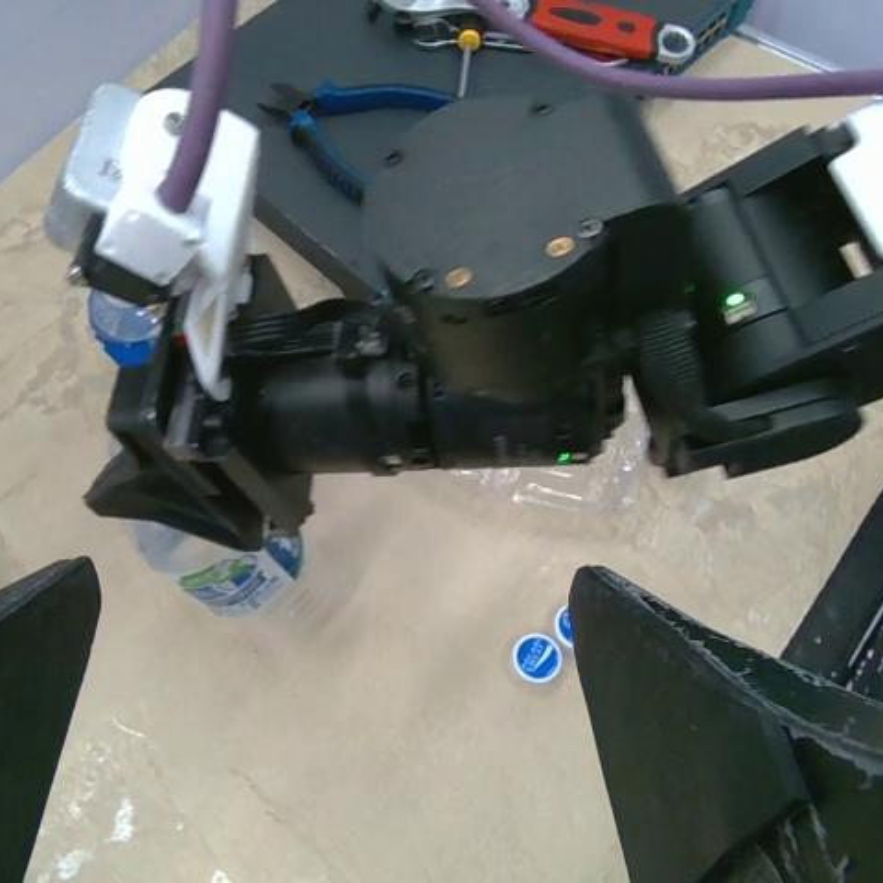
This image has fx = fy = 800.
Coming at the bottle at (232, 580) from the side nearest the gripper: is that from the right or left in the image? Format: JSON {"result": "right"}
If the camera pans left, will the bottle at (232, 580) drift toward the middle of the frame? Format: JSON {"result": "yes"}
